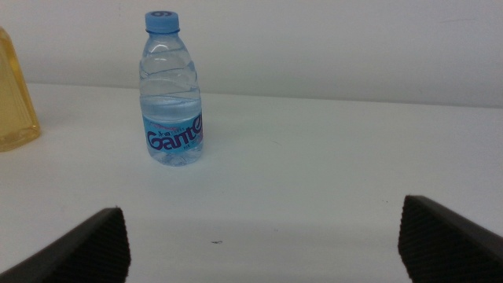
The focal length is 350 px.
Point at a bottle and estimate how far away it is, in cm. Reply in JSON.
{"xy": [170, 95], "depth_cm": 36.6}
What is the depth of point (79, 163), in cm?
41.0
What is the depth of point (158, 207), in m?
0.35
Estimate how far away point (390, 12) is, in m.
0.57
